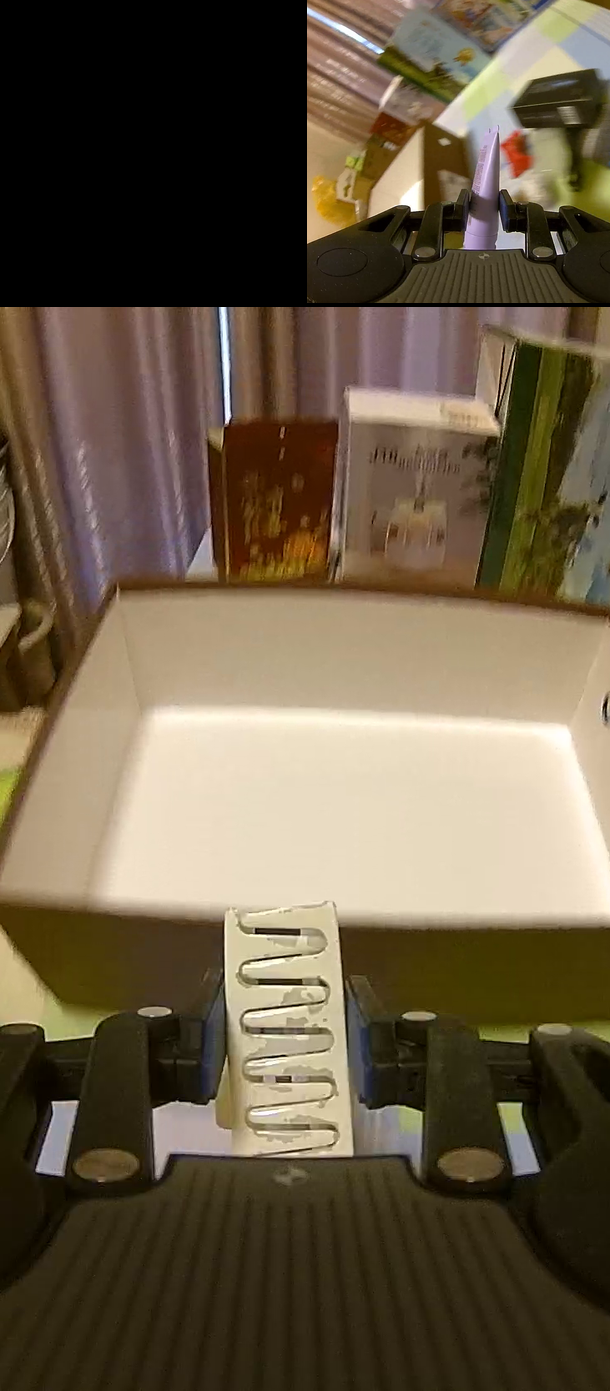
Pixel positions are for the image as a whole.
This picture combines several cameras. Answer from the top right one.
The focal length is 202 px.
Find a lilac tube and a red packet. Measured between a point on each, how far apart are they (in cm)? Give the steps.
Lilac tube: at (487, 175), depth ~ 12.8 cm
Red packet: at (518, 155), depth ~ 31.6 cm
Difference across the image ~ 5.2 cm
Depth difference = 31.6 - 12.8 = 18.8 cm
Total distance = sqrt(difference across the image**2 + depth difference**2) = sqrt(5.2**2 + 18.8**2) = 19.5 cm
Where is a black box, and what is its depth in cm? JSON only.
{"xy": [562, 102], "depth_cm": 23.5}
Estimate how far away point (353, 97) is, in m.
1.401
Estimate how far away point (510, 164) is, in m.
0.331
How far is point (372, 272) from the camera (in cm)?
4.2
